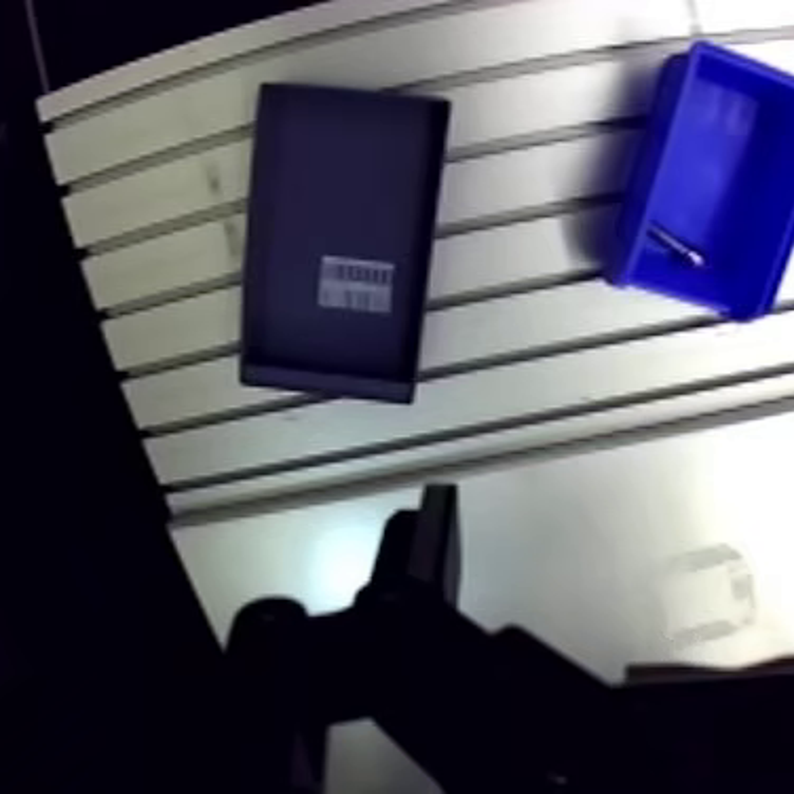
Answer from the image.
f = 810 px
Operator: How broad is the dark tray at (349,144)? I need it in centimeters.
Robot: 12.6 centimeters
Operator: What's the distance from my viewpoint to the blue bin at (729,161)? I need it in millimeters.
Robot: 534 millimeters
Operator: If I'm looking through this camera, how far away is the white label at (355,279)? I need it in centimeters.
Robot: 54.7 centimeters
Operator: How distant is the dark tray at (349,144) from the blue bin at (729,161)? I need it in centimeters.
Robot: 26.0 centimeters
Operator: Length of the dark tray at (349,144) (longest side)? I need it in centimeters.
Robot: 20.7 centimeters
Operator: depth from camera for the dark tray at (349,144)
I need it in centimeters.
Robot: 51.3 centimeters
